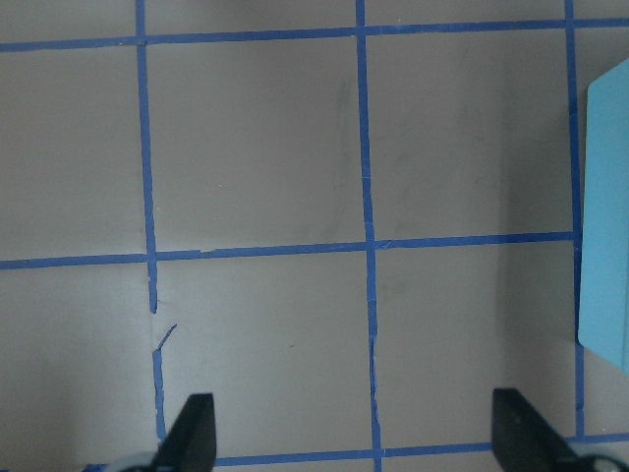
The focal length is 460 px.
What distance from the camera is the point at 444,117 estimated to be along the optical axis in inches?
20.23

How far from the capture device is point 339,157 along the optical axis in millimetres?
513

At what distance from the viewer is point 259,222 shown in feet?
1.69

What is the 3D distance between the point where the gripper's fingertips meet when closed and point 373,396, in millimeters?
390

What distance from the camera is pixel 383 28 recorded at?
0.51 meters

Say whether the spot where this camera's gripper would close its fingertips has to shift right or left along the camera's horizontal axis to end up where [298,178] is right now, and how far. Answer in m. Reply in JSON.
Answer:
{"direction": "left", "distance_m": 0.032}

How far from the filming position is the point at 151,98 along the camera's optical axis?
50.7 centimetres

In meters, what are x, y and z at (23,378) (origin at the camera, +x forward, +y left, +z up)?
(0.516, 0.333, -0.161)

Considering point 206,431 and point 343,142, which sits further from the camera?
point 343,142

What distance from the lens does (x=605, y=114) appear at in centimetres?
48.2

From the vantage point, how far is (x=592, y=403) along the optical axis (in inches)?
20.86

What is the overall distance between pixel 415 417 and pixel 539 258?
23.1 cm

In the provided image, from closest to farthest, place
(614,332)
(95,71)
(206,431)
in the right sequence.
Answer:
1. (206,431)
2. (614,332)
3. (95,71)

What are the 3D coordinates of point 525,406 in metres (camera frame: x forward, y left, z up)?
(0.130, -0.060, -0.049)

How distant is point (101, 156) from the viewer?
50.8 centimetres

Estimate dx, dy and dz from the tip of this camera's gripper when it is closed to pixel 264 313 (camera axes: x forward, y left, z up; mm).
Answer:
(358, 70, -30)

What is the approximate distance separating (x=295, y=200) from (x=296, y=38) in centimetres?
17.9

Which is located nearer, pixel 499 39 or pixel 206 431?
pixel 206 431

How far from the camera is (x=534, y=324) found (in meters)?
0.53

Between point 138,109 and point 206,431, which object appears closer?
point 206,431

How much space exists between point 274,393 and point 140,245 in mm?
227

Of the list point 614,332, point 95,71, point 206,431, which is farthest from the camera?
point 95,71

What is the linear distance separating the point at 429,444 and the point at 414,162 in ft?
1.07

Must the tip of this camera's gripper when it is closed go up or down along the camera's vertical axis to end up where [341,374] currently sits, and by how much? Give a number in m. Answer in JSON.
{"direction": "down", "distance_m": 0.100}

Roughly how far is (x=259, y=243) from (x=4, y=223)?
286 millimetres

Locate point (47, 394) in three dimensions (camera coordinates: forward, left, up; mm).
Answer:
(517, 306, -181)

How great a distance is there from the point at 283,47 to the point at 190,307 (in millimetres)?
309
